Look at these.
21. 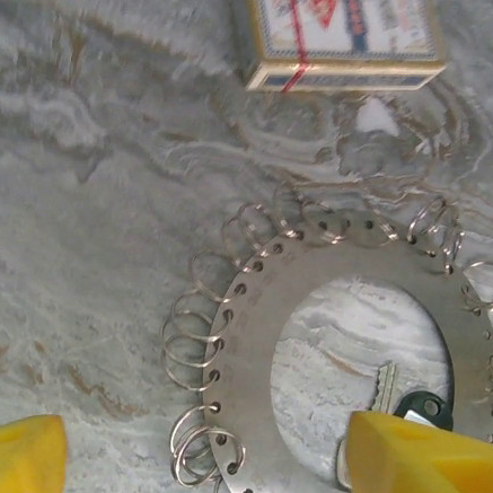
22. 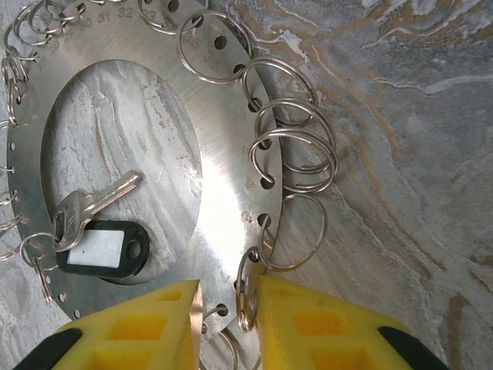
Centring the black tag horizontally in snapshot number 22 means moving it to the right.
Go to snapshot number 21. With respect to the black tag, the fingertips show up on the left side of the frame.
